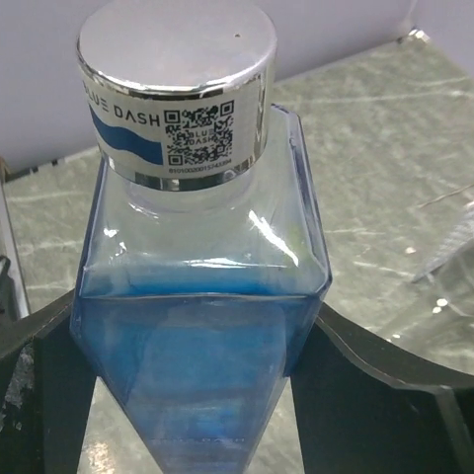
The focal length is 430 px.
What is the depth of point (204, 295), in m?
0.089
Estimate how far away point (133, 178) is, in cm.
8.7
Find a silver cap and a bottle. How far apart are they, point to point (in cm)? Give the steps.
Silver cap: at (175, 54), depth: about 7.3 cm
Bottle: at (203, 276), depth: about 8.8 cm
Offset in the image plane: about 3.9 cm
Depth offset = 8.8 - 7.3 = 1.5 cm
Straight-line distance = sqrt(offset in the image plane^2 + depth offset^2) = sqrt(3.9^2 + 1.5^2) = 4.2 cm
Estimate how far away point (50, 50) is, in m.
0.524
